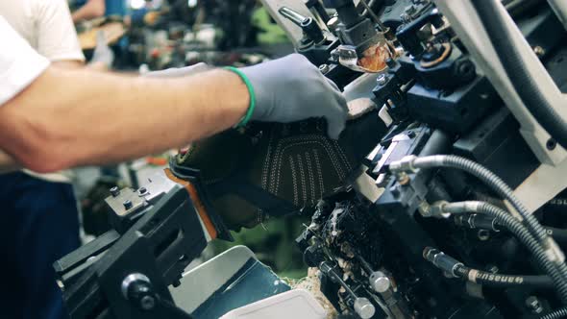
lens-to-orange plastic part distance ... 1.205 m.
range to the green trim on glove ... 1.169 m.
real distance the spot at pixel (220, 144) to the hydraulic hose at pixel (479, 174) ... 0.377 m.
